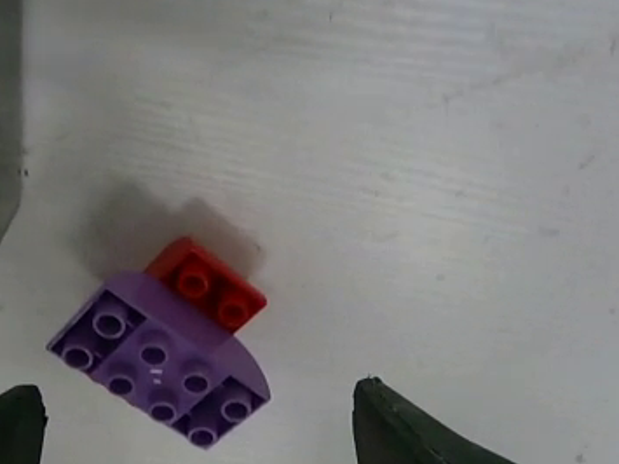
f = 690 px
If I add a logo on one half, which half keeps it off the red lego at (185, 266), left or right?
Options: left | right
right
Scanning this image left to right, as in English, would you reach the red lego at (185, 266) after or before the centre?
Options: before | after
before
